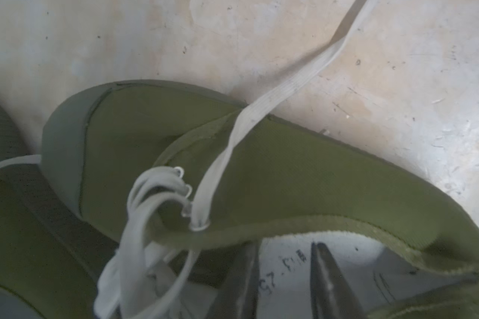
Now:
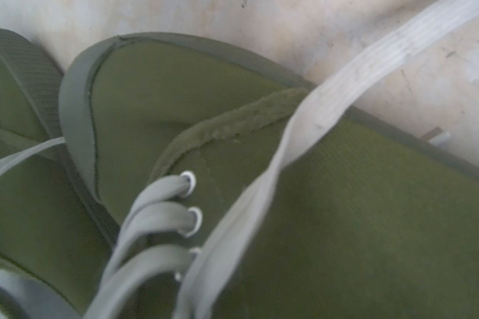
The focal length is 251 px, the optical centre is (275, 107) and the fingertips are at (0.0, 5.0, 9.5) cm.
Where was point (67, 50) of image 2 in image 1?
[7, 83]
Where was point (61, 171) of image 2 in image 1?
[10, 189]
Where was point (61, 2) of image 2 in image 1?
[5, 43]
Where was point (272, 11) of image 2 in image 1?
[204, 56]
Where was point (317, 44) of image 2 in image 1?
[234, 76]
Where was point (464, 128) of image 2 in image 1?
[313, 118]
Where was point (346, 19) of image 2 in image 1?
[249, 62]
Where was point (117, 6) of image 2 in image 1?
[71, 48]
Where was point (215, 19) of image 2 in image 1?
[163, 60]
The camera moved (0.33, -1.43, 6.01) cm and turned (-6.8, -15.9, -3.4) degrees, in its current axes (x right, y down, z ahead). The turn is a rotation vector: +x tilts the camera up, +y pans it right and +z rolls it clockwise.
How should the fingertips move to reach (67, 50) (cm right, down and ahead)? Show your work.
Same point in image 1: (7, 83)
Lens distortion: small
Corrected for the turn = (7, 83) rotated by (6.8, 15.9, 3.4) degrees = (123, 49)
Parallax in x = 123 - 67 = 56 px
Pixels from centre = 123 - 275 = -152 px
Depth = (focal length × move right - pixels from centre × move ahead) / parallax = (251 × 0.33 - (-152) × 6.01) / 56 = (82.83 - (-913.52)) / 56 = 996.35 / 56 = 17.8 cm
Right of the camera ≈ -14.8 cm
Down from the camera ≈ -3.8 cm
From the fingertips = (right, down, depth) - fingertips = (-14.8, -3.8, 17.8) - (0.0, 5.0, 9.5) = (-14.8, -8.8, 8.3) cm
Between the fingers? no
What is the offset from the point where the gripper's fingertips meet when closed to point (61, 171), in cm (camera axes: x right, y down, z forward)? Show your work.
Same point in image 1: (10, 189)
Lens distortion: small
Corrected for the turn = (10, 189) rotated by (6.8, 15.9, 3.4) degrees = (128, 134)
Parallax in x = 128 - 61 = 67 px
Pixels from centre = 128 - 275 = -147 px
Depth = (focal length × move right - pixels from centre × move ahead) / parallax = (251 × 0.33 - (-147) × 6.01) / 67 = (82.83 - (-883.47)) / 67 = 966.3 / 67 = 14.4 cm
Right of the camera ≈ -12.3 cm
Down from the camera ≈ 3.4 cm
From the fingertips = (right, down, depth) - fingertips = (-12.3, 3.4, 14.4) - (0.0, 5.0, 9.5) = (-12.3, -1.6, 4.9) cm
Between the fingers? no
